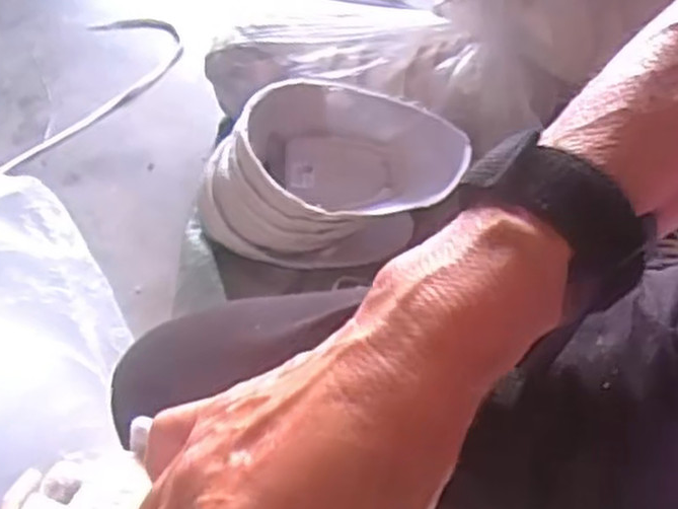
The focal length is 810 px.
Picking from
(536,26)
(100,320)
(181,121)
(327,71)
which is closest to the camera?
(100,320)

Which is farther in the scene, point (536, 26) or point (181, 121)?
point (181, 121)

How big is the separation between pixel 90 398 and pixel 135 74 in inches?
29.12

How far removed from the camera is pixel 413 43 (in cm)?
85.6

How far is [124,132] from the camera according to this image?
1026mm

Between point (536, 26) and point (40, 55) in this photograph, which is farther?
point (40, 55)

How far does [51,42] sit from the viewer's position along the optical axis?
112.0 cm

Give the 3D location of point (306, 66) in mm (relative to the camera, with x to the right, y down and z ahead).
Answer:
(-35, -201, 867)

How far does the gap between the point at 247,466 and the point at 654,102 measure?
0.152 meters

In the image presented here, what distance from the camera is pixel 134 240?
2.990 feet

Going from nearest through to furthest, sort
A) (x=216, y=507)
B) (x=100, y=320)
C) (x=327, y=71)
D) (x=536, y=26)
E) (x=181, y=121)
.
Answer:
(x=216, y=507), (x=100, y=320), (x=536, y=26), (x=327, y=71), (x=181, y=121)

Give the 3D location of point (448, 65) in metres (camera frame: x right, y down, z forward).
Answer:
(0.114, -0.196, 0.832)

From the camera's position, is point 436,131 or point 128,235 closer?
point 436,131

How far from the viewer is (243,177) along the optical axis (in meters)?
0.787

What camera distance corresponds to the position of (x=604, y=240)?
22.9 centimetres

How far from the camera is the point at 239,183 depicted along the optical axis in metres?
0.792

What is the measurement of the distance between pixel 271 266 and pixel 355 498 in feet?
2.056

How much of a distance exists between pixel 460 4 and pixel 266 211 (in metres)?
0.271

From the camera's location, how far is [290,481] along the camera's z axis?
0.211 metres

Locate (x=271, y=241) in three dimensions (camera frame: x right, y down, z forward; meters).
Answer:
(-0.068, -0.013, 0.812)

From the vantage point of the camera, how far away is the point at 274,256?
32.54 inches

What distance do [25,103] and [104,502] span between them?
0.865 m

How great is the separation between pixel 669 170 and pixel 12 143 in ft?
3.083
